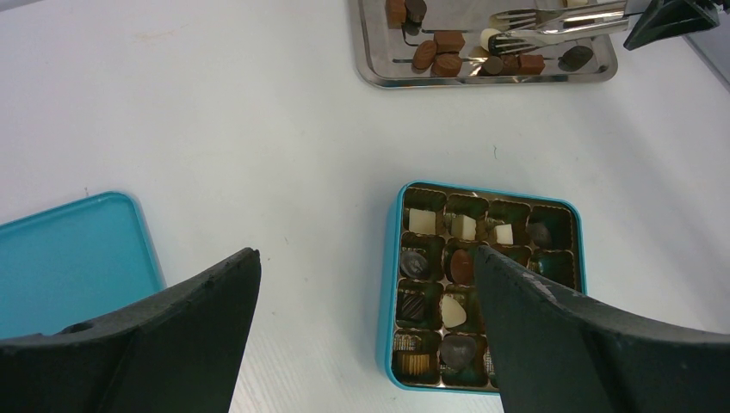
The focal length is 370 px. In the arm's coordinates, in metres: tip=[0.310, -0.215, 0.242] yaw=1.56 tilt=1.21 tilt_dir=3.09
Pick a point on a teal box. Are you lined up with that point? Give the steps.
Teal box: at (495, 208)
Spot straight below the gripper: (342, 301)
Gap right in the image ≈ 0.147 m
Gap up in the image ≈ 0.086 m
Image right, in the arm's axes = (cos(yaw), sin(yaw)) = (cos(1.56), sin(1.56)) = (0.011, 1.000)
Image up, in the arm's axes = (-sin(yaw), cos(yaw)) = (-1.000, 0.011)
Move = gap right · image right + gap up · image up = 0.147 · (0.011, 1.000) + 0.086 · (-1.000, 0.011) = (-0.084, 0.148) m
Goal = tip + move = (0.310, -0.215) + (-0.084, 0.148) = (0.226, -0.067) m
Length of the move = √((-0.084)² + 0.148²) = 0.170 m
Lined up (within 0.02 m)? 0.170 ≥ 0.02, so no
